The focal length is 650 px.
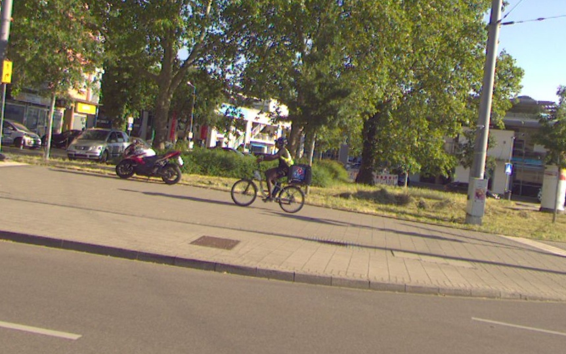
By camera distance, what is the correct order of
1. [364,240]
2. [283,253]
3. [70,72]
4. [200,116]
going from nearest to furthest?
[283,253] < [364,240] < [70,72] < [200,116]

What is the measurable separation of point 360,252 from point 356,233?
2.85 meters

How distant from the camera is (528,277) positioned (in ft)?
38.0

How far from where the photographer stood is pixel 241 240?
35.9ft

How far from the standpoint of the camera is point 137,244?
8939mm

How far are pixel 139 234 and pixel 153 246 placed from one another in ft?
3.82

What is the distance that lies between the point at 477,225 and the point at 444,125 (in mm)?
18370

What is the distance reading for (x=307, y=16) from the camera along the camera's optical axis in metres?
31.1

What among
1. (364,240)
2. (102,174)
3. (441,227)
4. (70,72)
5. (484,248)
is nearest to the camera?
(364,240)

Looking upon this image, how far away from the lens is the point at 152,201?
15.4 m

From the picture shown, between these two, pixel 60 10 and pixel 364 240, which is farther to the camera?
pixel 60 10

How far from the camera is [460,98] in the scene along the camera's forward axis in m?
35.6

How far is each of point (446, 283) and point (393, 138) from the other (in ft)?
115

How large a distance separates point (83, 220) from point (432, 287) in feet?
19.3

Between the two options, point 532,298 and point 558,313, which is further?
point 532,298

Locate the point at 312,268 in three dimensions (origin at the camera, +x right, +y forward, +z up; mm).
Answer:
(415, 8980, -1204)

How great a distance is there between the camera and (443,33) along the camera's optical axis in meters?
37.0

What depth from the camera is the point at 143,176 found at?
64.3 ft

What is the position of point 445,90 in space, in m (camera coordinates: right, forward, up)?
(11.10, 43.78, 5.66)

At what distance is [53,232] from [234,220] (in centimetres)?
530

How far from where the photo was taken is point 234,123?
3959 cm

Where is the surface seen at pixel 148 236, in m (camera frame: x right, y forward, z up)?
(-2.04, 9.88, -0.87)
